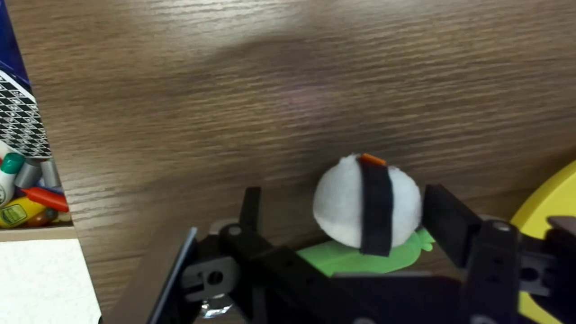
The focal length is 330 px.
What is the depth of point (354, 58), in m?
0.171
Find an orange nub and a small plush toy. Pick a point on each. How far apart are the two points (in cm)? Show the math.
Orange nub: at (366, 158), depth: about 15.9 cm
Small plush toy: at (366, 197), depth: about 14.2 cm
Gap across the image: about 1.8 cm
Depth gap = 15.9 - 14.2 = 1.7 cm
Total distance = sqrt(gap across the image^2 + depth gap^2) = sqrt(1.8^2 + 1.7^2) = 2.5 cm
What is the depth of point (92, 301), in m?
1.014
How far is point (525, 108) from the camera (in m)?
0.178
